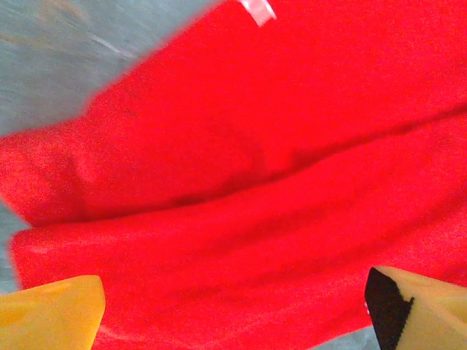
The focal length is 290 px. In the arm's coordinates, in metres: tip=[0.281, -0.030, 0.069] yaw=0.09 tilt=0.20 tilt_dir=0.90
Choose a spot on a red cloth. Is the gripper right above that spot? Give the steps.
Red cloth: pixel (232, 186)
Going straight down, the gripper lands at: (219, 211)
Error right in the picture ≈ 0.007 m
Error up in the picture ≈ 0.011 m
Picture right, in the arm's axes = (cos(yaw), sin(yaw)) = (cos(0.09), sin(0.09)) = (0.996, 0.090)
Picture up, in the arm's axes = (-sin(yaw), cos(yaw)) = (-0.090, 0.996)
Move = error right * picture right + error up * picture up = 0.007 * (0.996, 0.090) + 0.011 * (-0.090, 0.996) = (0.006, 0.012) m
New position = tip + move = (0.281, -0.030) + (0.006, 0.012) = (0.287, -0.018) m
Length of the move = sqrt(0.006^2 + 0.012^2) = 0.013 m
Lined up (within 0.02 m)? 0.013 < 0.02, so yes
